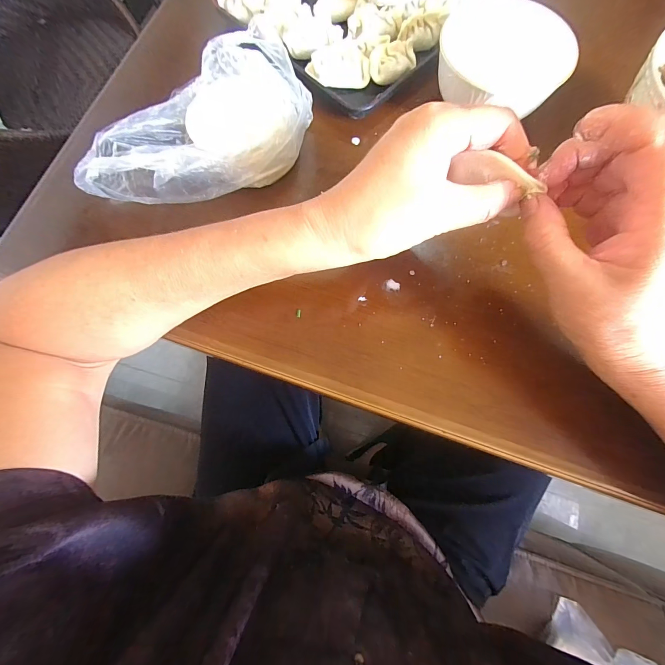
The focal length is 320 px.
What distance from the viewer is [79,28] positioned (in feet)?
2.694

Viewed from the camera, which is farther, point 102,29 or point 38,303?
point 102,29

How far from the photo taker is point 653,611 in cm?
48.8

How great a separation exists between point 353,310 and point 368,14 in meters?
0.306

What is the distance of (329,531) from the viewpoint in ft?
1.090

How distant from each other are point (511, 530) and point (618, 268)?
438 millimetres

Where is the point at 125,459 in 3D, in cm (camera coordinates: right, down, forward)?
(-34.6, 21.2, 53.6)

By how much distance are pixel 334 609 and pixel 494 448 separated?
0.557 feet

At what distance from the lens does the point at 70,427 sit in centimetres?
20.4

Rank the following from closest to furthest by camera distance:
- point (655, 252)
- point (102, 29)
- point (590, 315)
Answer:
point (655, 252) → point (590, 315) → point (102, 29)

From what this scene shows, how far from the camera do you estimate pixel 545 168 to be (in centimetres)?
17.6

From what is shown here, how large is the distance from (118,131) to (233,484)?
409 mm

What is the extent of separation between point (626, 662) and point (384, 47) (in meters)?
0.724

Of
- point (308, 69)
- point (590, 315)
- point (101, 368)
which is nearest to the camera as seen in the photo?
point (590, 315)

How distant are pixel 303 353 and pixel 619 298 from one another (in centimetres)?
19.6

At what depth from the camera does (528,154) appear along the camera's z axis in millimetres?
174

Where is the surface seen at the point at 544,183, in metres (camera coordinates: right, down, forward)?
(0.122, -0.086, 0.180)

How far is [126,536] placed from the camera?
196 millimetres

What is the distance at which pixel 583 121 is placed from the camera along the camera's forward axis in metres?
0.149

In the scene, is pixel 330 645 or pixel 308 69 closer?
pixel 330 645

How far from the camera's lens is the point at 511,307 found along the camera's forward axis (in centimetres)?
26.2

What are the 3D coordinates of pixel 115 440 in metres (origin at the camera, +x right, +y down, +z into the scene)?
(-0.371, 0.185, 0.549)

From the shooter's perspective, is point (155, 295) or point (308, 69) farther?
point (308, 69)
